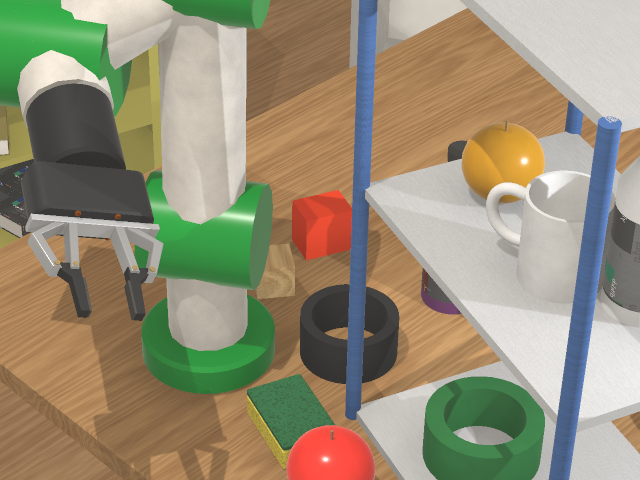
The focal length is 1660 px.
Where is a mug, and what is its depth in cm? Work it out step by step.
Position in the image: (548, 234)
Endpoints: (524, 288), (540, 175)
Apparent size = √((540 - 524)² + (288 - 175)²) = 114 px
True size ≈ 9.1 cm
Depth = focal length · true size / apparent size = 1660 · 9.1 / 114 = 132.5 cm
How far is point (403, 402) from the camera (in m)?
1.609
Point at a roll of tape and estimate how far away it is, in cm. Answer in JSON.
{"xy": [333, 350], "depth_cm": 162.1}
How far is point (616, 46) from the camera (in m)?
1.125
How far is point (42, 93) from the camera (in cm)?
139.4
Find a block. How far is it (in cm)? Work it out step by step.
Position in the image: (321, 224)
Endpoints: (315, 195), (329, 254)
Apparent size = √((329 - 315)² + (254 - 195)²) = 61 px
True size ≈ 6.6 cm
Depth = focal length · true size / apparent size = 1660 · 6.6 / 61 = 179.6 cm
